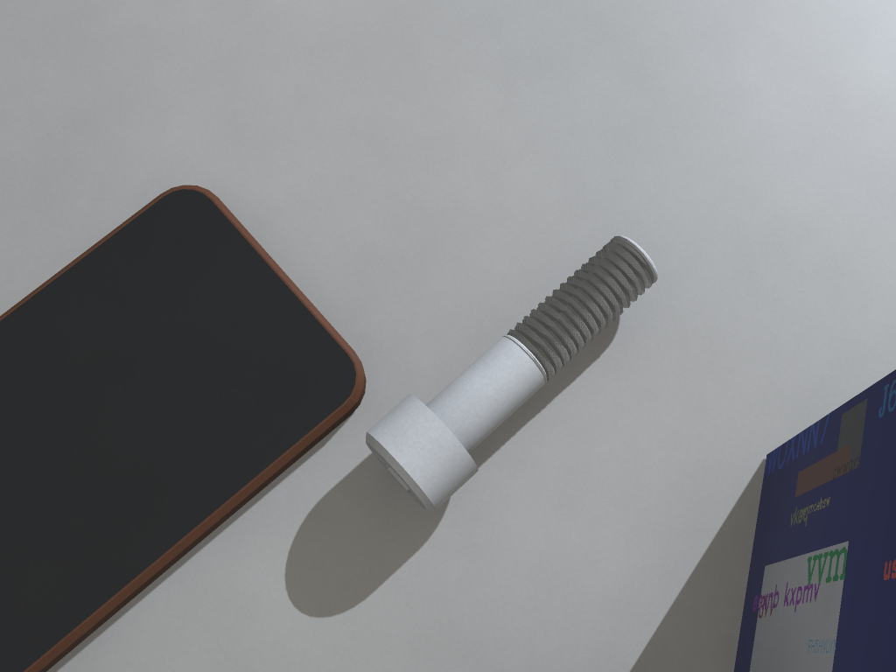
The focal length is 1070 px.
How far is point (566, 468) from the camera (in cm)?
26.8
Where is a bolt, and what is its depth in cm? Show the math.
Position in the image: (505, 376)
Opposite edges: (394, 477), (644, 251)
Apparent size = sqrt((644 - 394)^2 + (477 - 251)^2) = 337 px
Physical size: about 8.3 cm
Depth = focal length * physical size / apparent size = 1070 * 8.3 / 337 = 26.4 cm
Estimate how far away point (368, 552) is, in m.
0.26
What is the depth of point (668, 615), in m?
0.26
